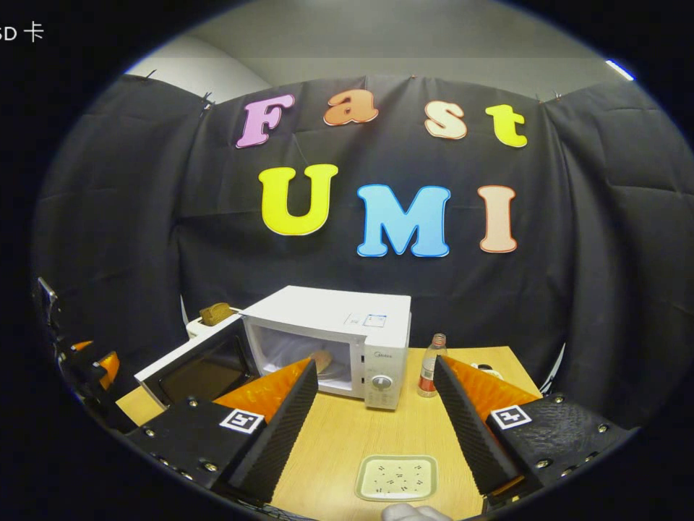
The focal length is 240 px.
Which is farther out, the table at pixel <379, 434> or the surface at <473, 371>?
1) the table at pixel <379, 434>
2) the surface at <473, 371>
1)
Please report the distance between the lens and the surface at <369, 223>.
1) 1609 mm
2) 840 mm
2)
Relative to the camera, is the surface at <508, 119> farther off than the surface at <400, 411>?
1) No
2) Yes
2)
is the surface at <289, 205> closer than 530 mm to the camera
1) No
2) Yes
1)
what is distance of the surface at <290, 132> to the camera
1) 1611 mm
2) 832 mm
2)
how far between the table at pixel <379, 434> and the surface at <400, 411>
1) 143 mm
2) 100 mm
3) 205 mm
4) 70 mm
2)
